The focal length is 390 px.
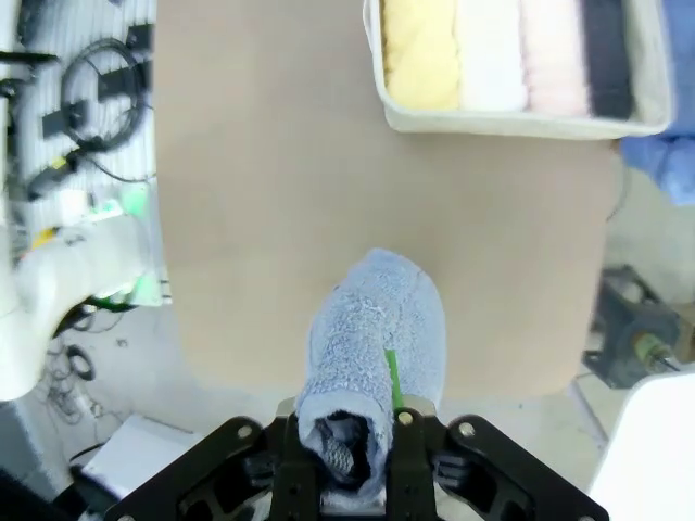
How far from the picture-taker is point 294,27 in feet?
1.350

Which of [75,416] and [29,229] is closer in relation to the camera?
[29,229]

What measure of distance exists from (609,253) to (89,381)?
2.634 metres

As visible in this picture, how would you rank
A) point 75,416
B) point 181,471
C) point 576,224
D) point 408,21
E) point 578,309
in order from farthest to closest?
point 75,416, point 578,309, point 576,224, point 408,21, point 181,471

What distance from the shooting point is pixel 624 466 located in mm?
557

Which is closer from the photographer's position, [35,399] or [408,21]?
[408,21]

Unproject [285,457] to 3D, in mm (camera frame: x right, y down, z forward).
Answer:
(-15, 46, 88)

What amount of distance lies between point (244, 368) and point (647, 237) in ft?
5.046

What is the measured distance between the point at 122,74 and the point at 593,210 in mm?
790

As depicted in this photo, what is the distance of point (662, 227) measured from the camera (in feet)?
4.007

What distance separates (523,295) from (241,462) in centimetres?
45.6

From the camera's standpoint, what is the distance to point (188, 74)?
44.3 cm

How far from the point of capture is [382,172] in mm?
451

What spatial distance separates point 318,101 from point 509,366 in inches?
16.81

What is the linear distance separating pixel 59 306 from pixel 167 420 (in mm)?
1640

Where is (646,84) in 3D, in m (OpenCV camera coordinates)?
(0.295, -0.183, 0.277)

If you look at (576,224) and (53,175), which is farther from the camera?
(53,175)

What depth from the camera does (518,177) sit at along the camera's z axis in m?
0.431

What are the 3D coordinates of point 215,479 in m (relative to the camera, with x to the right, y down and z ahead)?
(-0.034, 0.053, 0.086)

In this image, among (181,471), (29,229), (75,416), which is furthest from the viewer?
(75,416)

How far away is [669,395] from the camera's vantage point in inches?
19.71

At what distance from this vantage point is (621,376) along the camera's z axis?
998 millimetres

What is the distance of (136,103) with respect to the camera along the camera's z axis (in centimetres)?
59.1
